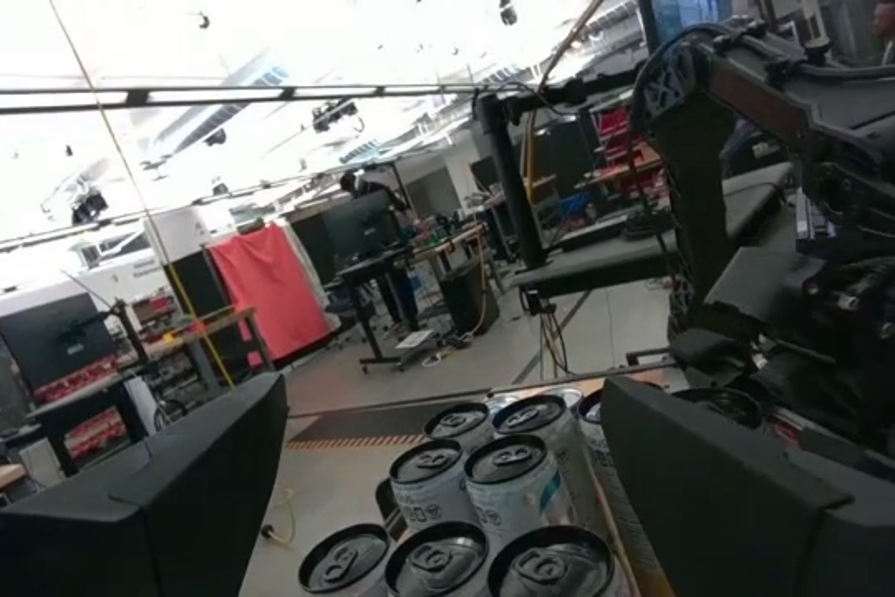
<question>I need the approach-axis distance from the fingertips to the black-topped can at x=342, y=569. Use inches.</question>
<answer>5 inches</answer>
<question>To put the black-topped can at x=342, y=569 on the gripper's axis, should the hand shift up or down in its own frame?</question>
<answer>Down</answer>
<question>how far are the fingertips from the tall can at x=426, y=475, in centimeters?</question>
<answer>26 centimeters</answer>
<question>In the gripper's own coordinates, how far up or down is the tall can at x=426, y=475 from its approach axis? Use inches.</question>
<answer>Down: 7 inches</answer>
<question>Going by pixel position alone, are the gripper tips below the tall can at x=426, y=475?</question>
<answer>No</answer>
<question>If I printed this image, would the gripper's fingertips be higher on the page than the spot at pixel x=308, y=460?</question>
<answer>Yes</answer>
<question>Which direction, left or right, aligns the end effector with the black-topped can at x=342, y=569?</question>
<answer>Left</answer>
